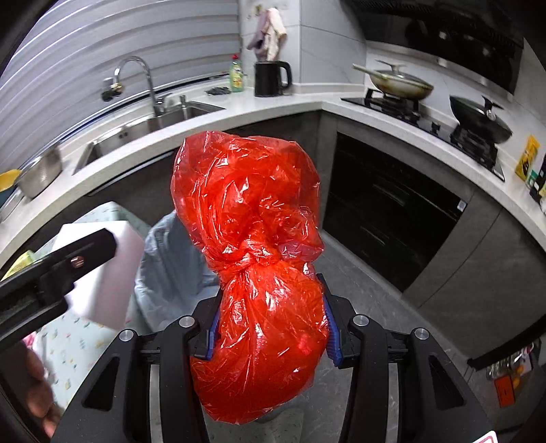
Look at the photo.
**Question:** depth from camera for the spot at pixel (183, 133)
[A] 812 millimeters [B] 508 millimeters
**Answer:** [B]

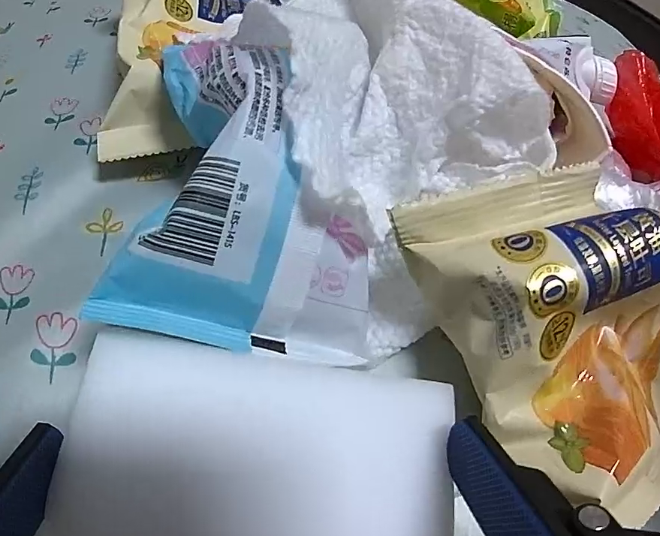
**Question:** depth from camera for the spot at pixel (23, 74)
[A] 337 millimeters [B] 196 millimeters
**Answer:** [B]

